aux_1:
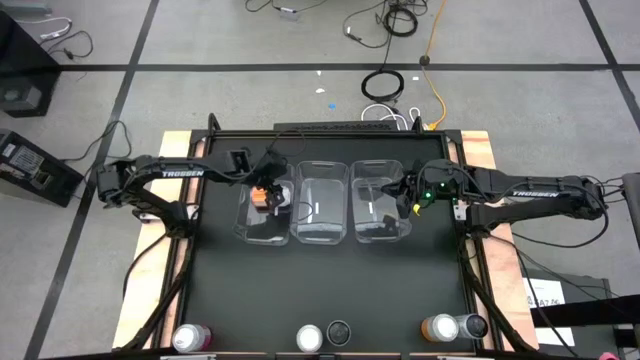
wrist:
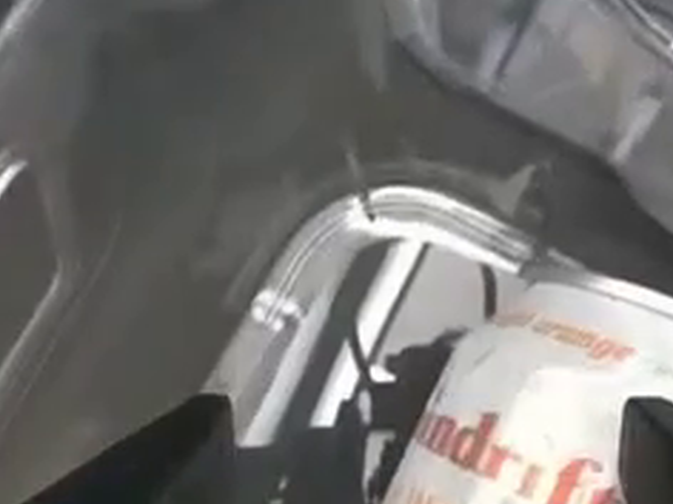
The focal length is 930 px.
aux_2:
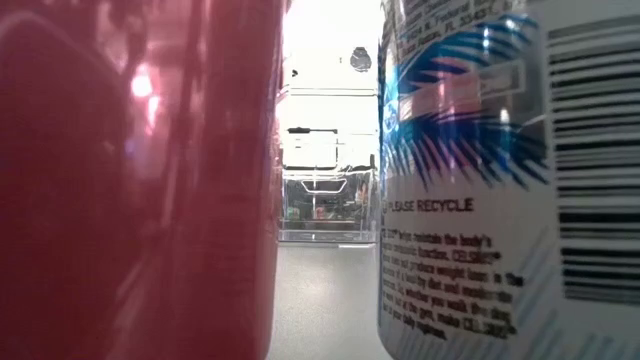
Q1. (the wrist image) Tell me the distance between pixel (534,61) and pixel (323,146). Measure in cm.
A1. about 4.7 centimetres

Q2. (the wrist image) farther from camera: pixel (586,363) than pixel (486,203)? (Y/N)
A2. N

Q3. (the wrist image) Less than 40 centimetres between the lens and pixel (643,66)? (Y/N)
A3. Y

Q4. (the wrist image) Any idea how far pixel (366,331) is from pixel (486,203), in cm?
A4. about 3.6 centimetres

